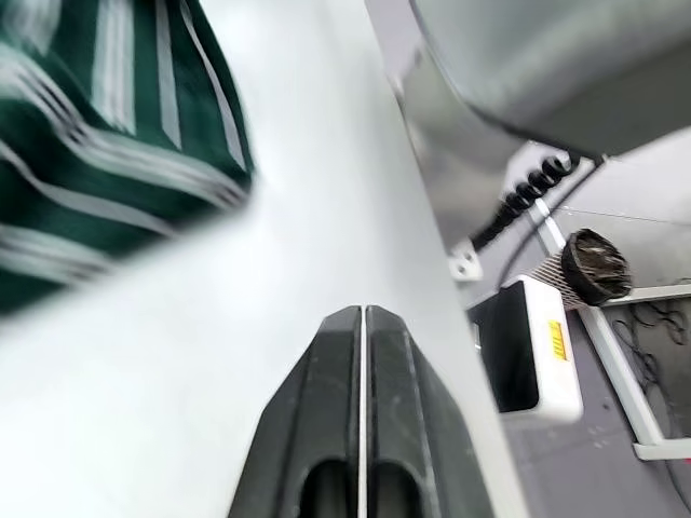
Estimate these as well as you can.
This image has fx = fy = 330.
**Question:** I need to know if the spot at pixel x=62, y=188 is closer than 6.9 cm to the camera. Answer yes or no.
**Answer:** No.

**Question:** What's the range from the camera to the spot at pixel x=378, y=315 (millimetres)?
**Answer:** The camera is 81 mm from the spot at pixel x=378, y=315.

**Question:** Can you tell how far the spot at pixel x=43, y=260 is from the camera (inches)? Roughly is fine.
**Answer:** The spot at pixel x=43, y=260 sits about 5 in away.

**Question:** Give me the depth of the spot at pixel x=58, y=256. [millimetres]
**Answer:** The spot at pixel x=58, y=256 sits about 119 mm away.

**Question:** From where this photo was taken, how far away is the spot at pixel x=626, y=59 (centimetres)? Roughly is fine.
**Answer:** 11 cm, roughly.

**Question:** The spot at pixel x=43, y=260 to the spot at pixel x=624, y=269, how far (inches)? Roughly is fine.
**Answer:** Close to 47 in.

